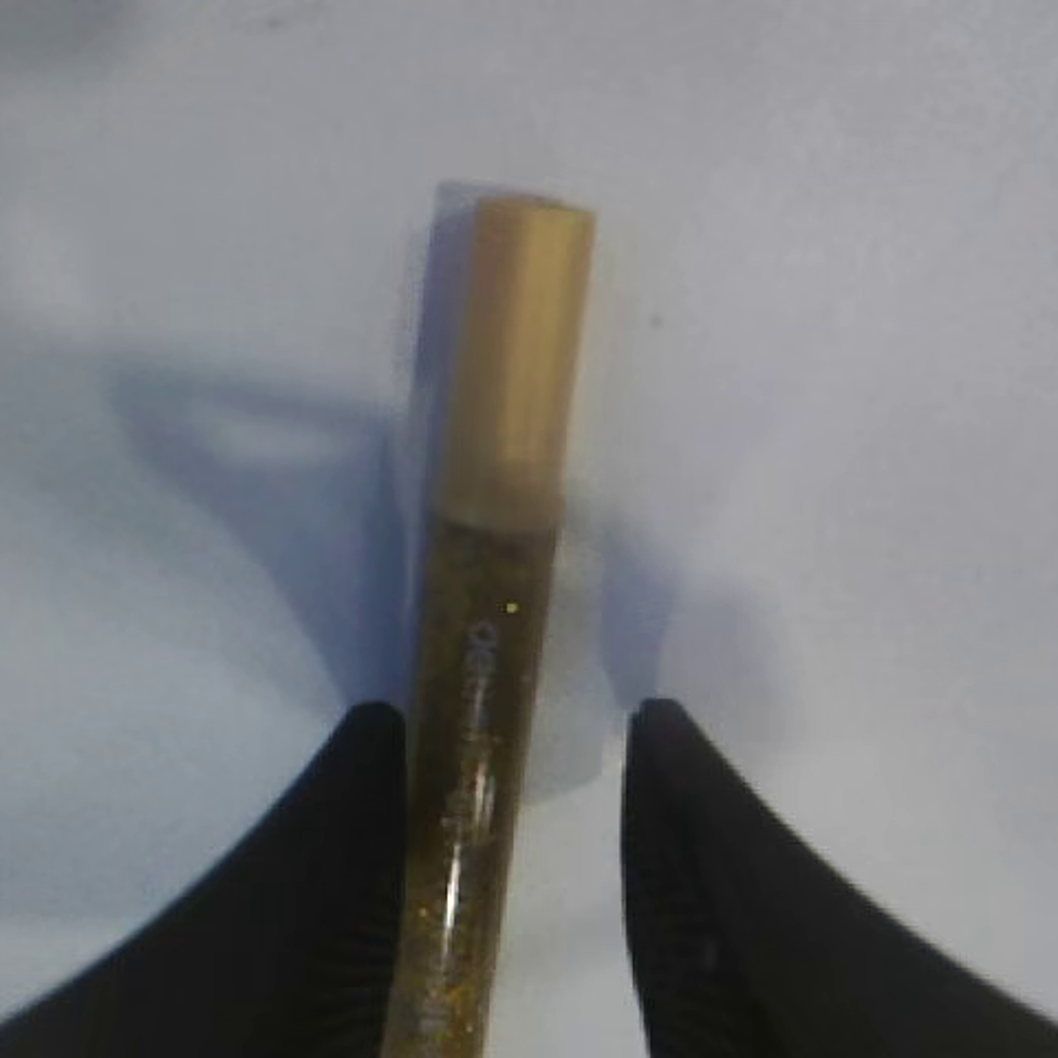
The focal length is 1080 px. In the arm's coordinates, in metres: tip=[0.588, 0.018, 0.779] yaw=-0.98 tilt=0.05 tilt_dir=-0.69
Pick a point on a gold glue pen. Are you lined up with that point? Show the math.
Gold glue pen: at (492, 664)
Spot straight below the gripper: (520, 812)
Offset right in the image ≈ -0.004 m
Offset up in the image ≈ 0.018 m
Image right, in the arm's axes = (cos(yaw), sin(yaw)) = (cos(-0.98), sin(-0.98)) = (0.557, -0.830)
Image up, in the arm's axes = (-sin(yaw), cos(yaw)) = (0.830, 0.557)
Move = offset right × image right + offset up × image up = -0.004 × (0.557, -0.830) + 0.018 × (0.830, 0.557) = (0.013, 0.013) m
Goal = tip + move = (0.588, 0.018) + (0.013, 0.013) = (0.601, 0.031) m
Length of the move = √(0.013² + 0.013²) = 0.018 m
Lined up (within 0.02 m)? 0.018 < 0.02, so yes
